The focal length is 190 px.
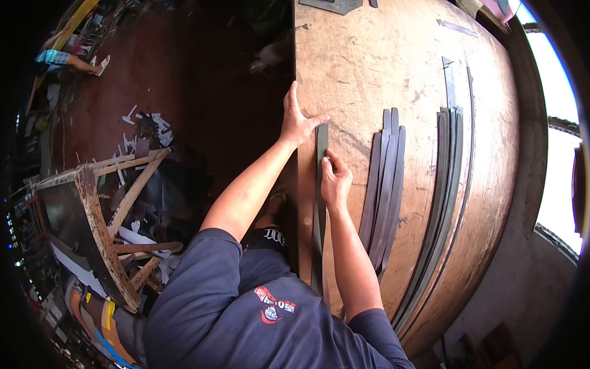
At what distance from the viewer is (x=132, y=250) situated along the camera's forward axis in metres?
0.720

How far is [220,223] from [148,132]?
5.009ft

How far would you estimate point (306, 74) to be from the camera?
16.05 inches

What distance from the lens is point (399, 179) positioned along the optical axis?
18.78 inches

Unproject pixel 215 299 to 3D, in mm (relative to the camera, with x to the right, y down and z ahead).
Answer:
(-95, 135, 181)

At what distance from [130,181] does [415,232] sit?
5.977 ft

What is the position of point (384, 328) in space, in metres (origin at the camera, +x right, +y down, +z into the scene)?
(0.168, 0.273, 0.253)

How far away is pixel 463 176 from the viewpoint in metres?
0.512

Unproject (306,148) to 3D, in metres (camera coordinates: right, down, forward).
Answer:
(0.027, -0.088, 0.457)

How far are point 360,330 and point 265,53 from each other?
1195 millimetres

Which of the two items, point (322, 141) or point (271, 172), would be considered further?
point (322, 141)

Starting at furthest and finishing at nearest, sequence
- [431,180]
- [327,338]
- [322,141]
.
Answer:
[431,180] > [322,141] > [327,338]

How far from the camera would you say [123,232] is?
43.10 inches

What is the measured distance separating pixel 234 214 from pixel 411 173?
48.4 cm

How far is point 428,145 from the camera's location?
0.463 m

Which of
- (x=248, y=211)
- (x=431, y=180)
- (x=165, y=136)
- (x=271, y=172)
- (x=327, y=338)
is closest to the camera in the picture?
(x=327, y=338)

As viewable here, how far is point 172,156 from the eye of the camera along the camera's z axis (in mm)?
1240

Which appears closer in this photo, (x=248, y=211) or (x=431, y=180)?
(x=248, y=211)

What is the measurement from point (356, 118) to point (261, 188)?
28.7cm

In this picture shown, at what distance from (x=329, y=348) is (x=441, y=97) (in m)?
0.706

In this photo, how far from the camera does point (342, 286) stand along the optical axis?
366 mm

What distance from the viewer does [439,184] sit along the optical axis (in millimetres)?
494

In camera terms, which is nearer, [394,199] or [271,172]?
[271,172]
